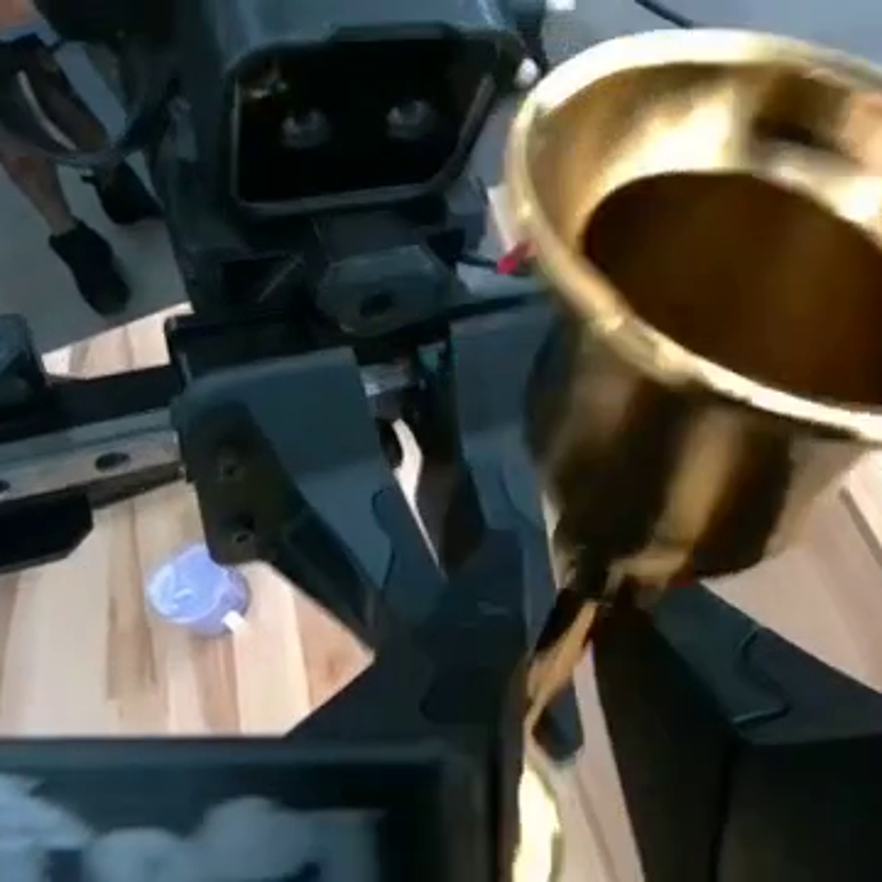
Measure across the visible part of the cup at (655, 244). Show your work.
Physical size ≈ 5.0 cm
Edge pixels: (552, 75), (815, 505)
Size in pixels = √((815 - 552)² + (505 - 75)²) = 504 px
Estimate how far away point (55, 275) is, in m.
2.089
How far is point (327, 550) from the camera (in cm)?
13.7
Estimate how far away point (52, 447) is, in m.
0.143
